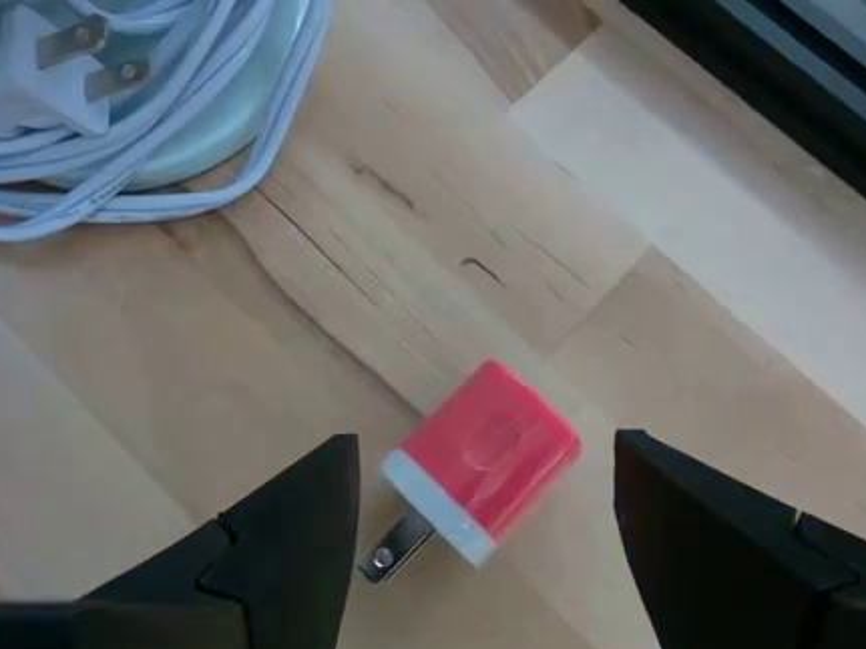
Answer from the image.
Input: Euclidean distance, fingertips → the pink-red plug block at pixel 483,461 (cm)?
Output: 2.1
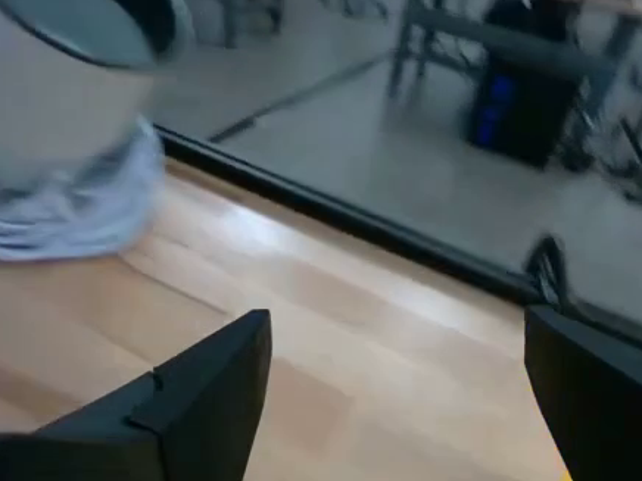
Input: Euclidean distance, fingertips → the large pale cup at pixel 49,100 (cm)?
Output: 24.9
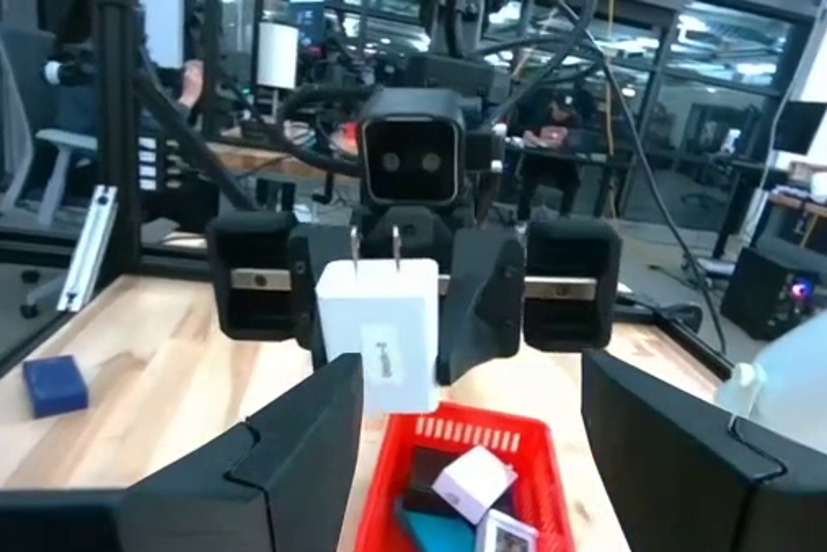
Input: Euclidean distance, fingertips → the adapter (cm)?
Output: 6.0
